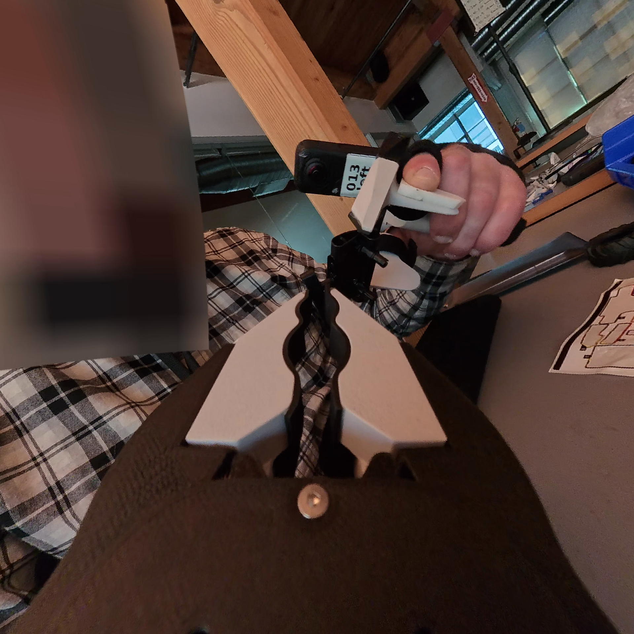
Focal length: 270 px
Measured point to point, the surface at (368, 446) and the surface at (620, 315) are 11.4 inches apart.
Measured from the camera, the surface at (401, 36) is 158.6 inches away.
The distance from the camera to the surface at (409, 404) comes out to 2.9 inches.
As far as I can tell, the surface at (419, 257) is 11.9 inches from the camera.
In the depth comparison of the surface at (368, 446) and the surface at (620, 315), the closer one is the surface at (368, 446).
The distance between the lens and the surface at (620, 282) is 10.2 inches.
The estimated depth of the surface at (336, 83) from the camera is 152.2 inches.
